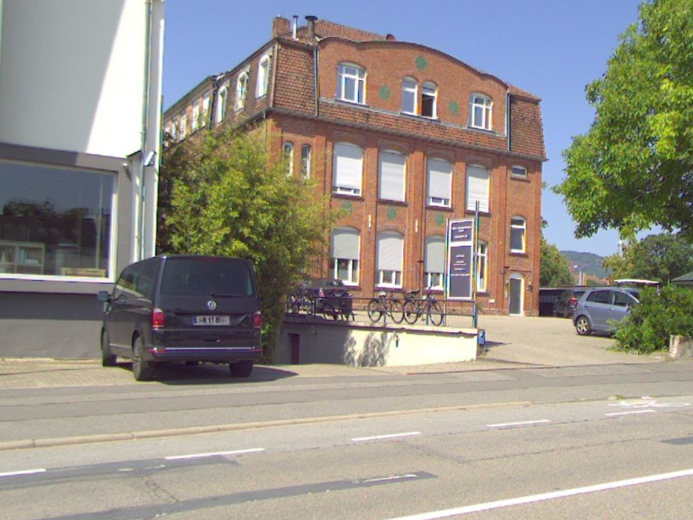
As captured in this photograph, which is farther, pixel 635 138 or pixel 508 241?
pixel 508 241

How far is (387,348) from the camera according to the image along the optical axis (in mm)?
20391

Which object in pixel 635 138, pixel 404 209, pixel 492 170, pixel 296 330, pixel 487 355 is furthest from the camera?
pixel 492 170

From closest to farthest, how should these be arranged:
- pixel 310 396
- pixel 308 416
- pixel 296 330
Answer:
pixel 308 416 → pixel 310 396 → pixel 296 330

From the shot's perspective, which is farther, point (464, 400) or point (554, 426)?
point (464, 400)

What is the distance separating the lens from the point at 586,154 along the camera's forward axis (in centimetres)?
2377

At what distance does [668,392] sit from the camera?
42.9 feet

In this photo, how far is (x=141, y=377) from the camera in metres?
11.7

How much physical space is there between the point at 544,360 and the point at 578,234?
10388 mm

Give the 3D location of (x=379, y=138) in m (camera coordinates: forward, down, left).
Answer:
(37.34, -5.91, -1.71)

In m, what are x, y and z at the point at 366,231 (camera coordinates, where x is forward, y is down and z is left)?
(36.68, -1.37, -1.04)

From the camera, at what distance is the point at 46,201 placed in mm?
22184

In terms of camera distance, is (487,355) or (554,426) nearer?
(554,426)

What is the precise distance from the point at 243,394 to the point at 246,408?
1.07 m

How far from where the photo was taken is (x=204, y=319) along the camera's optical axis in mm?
11626

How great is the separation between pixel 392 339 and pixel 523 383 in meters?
7.10

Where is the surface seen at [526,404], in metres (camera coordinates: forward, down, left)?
(11.11, 2.15, -2.79)

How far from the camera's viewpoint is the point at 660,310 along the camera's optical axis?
59.8 feet

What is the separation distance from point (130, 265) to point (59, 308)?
65.0 inches

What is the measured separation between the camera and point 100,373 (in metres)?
13.0

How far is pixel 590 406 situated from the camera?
36.4ft

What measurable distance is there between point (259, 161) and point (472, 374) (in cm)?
740

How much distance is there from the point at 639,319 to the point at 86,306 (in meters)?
13.2
